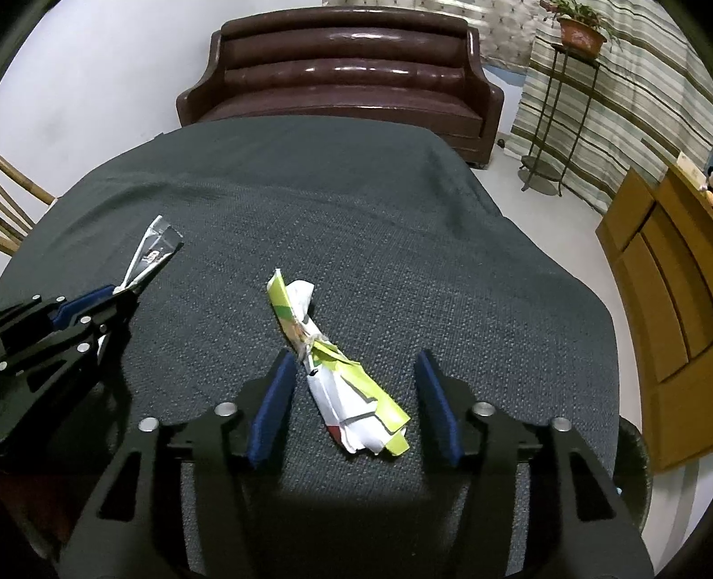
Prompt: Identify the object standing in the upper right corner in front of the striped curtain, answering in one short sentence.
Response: It is a potted plant on a tall, thin metal stand.

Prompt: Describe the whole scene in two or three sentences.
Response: A black robotic gripper with blue finger pads reaches over a table covered in dark cloth, where a crumpled white and yellow-green wrapper lies. Part of another robotic gripper is visible at the left, near a piece of clear and white packaging. Behind the table are a shiny brown sofa, a striped curtain and a potted plant on a stand.

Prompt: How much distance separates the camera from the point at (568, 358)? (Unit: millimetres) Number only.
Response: 120

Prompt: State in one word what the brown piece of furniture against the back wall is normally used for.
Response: Sitting

